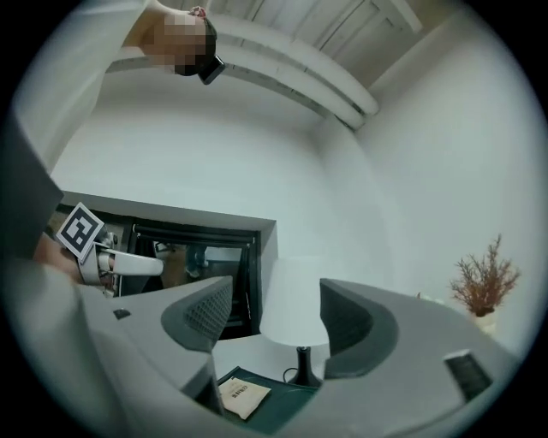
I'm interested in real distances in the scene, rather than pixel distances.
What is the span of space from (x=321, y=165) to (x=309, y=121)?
22.26 inches

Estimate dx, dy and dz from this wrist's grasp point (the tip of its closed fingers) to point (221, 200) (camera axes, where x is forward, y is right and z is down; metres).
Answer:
(0.548, -0.283, -0.140)

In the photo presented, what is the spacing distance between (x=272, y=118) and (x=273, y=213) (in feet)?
3.646

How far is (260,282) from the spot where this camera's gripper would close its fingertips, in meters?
0.858

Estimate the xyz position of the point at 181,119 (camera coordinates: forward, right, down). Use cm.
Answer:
(70.5, -71.0, -74.0)

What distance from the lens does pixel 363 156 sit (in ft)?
2.908

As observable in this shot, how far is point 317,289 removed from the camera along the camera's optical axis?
21.7cm

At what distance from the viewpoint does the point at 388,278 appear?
600 millimetres

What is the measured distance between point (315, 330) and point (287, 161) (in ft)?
3.457

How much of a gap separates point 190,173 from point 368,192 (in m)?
1.160

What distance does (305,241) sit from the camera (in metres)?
0.802

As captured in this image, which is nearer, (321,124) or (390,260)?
(390,260)

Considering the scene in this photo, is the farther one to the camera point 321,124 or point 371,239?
point 321,124

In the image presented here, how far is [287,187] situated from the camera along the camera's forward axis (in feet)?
2.933

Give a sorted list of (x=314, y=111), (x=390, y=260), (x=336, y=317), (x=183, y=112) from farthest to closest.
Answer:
(x=314, y=111) > (x=183, y=112) > (x=390, y=260) > (x=336, y=317)

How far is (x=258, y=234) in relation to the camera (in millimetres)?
976

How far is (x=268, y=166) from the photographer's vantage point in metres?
0.890

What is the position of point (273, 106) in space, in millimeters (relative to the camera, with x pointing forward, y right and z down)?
(1066, -21, -1117)

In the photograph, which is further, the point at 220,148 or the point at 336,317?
the point at 220,148

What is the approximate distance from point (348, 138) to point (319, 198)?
0.633 m

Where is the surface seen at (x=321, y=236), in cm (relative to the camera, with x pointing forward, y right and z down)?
(88.0, 32.7, 14.1)

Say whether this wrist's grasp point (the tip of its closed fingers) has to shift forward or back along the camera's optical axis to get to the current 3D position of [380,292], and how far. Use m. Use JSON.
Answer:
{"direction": "back", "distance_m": 0.053}

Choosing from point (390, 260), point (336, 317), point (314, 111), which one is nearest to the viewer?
point (336, 317)

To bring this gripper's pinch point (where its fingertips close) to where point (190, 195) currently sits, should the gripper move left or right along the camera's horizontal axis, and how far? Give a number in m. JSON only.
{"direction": "left", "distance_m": 0.429}

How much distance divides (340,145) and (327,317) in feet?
4.418

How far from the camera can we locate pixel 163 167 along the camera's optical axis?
1.823 feet

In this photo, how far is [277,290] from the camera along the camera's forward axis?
245mm
